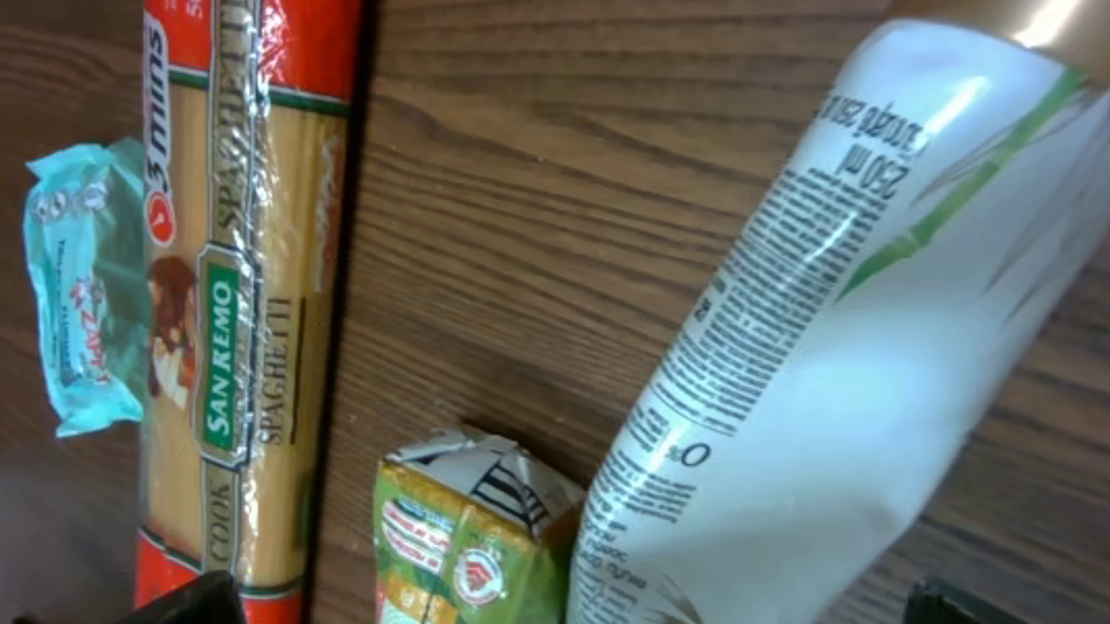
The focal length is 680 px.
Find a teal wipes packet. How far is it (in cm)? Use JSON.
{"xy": [84, 200], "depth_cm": 27.2}
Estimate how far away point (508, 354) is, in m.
0.207
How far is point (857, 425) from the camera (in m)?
0.119
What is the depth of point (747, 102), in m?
0.160
